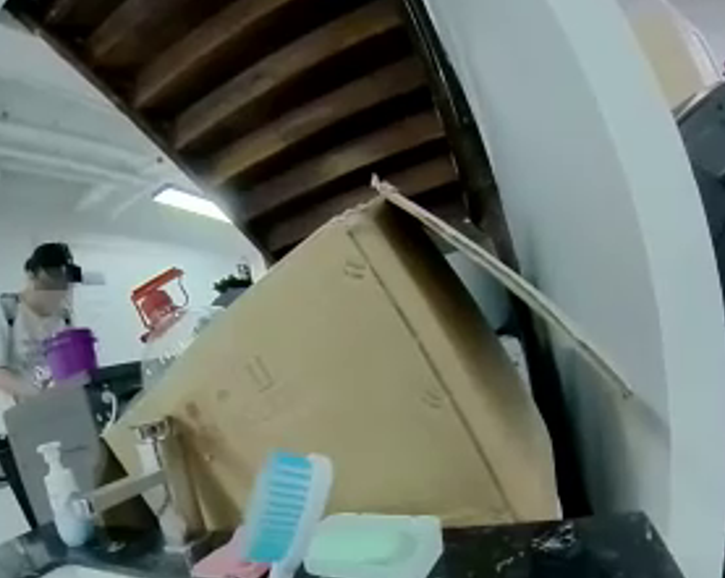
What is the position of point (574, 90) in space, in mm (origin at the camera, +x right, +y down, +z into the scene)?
(317, -312, 587)

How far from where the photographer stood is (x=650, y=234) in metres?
0.484

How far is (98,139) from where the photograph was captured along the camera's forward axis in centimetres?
226.3

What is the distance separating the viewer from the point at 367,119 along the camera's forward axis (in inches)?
78.67

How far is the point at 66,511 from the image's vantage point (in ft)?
1.440

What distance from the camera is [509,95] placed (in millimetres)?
1123

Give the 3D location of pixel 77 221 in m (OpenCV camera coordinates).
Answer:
(-2.177, -0.669, 2.741)

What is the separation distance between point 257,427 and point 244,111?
5.971 ft

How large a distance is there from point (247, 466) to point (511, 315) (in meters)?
1.170

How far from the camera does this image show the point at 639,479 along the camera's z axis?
57.6cm

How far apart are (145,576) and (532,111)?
1.137m

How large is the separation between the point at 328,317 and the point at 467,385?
13.1 cm

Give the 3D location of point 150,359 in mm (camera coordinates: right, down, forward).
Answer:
(-394, 115, 668)

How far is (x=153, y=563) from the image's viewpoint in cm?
35.0

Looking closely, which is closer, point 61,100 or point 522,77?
point 522,77

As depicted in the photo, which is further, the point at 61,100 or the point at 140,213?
the point at 140,213

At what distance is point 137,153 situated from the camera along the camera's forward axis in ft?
8.280

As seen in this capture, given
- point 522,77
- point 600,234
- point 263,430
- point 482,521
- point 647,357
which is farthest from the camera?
point 522,77

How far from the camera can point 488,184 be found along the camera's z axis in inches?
95.29

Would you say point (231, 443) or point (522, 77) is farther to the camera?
point (522, 77)

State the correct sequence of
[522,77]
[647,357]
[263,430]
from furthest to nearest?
[522,77] → [647,357] → [263,430]

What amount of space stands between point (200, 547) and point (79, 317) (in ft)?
9.325

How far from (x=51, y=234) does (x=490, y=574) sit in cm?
332.5
